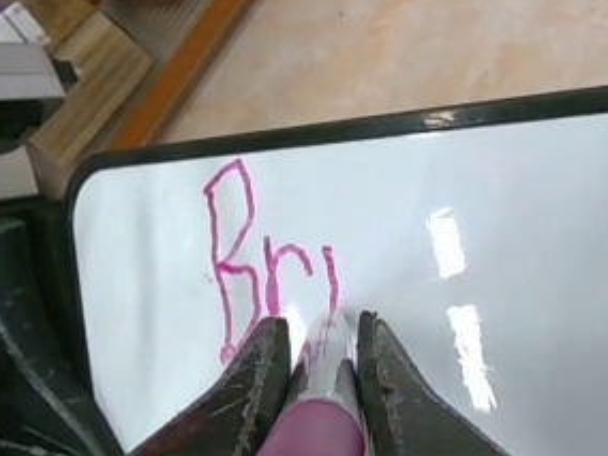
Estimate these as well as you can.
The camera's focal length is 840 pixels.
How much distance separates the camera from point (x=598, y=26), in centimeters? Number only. 42.2
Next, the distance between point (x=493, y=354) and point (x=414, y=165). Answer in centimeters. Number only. 4.8
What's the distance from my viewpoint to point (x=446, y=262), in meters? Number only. 0.200
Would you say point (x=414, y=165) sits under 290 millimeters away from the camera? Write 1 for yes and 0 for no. 1
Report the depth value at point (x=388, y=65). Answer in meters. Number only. 0.497
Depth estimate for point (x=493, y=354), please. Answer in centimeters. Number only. 19.5
